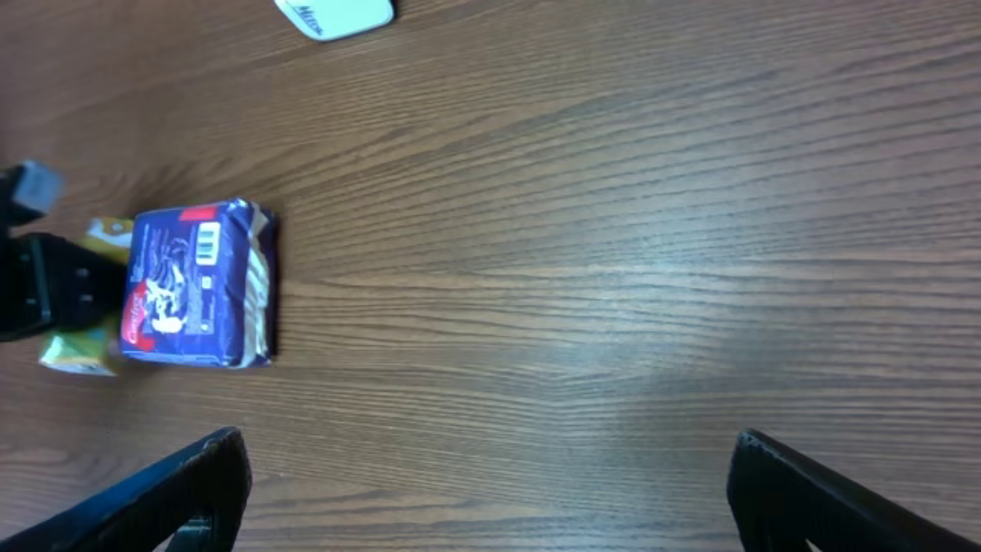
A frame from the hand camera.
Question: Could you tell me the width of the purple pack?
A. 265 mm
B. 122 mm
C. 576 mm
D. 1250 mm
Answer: B

